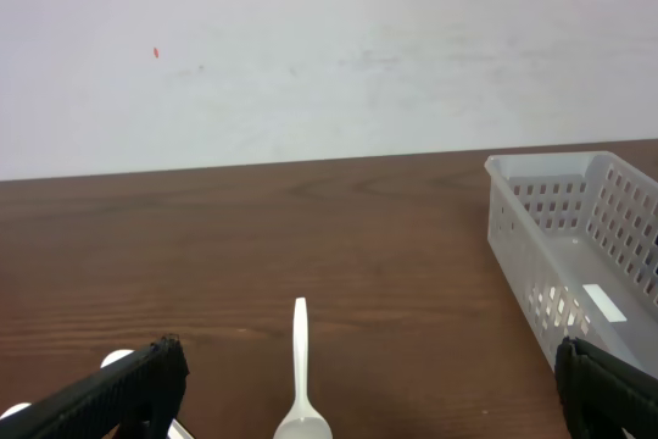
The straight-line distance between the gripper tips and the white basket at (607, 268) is 35.6cm.
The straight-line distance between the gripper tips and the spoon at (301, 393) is 20.0cm.
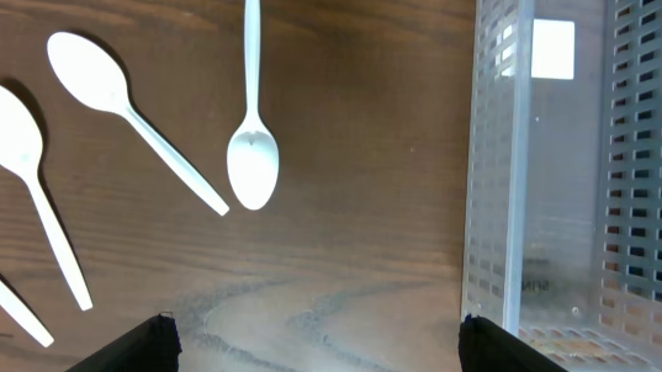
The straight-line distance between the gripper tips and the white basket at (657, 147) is 28.7cm.
